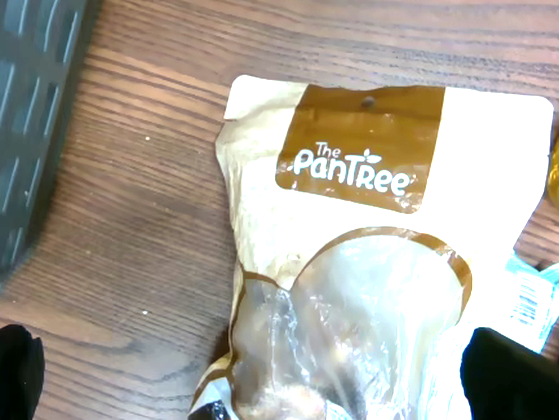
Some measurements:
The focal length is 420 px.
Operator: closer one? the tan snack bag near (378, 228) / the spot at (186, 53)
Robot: tan snack bag near (378, 228)
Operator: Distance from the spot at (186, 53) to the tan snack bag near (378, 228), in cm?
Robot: 14.7
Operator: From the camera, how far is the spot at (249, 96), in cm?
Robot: 24.1
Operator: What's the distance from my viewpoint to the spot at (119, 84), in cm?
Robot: 24.0
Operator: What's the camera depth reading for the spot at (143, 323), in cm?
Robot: 25.2
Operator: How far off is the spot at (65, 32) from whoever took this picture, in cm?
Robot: 18.3
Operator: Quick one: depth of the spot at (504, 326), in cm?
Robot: 23.0
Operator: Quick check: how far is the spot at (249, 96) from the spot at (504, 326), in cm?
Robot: 18.4
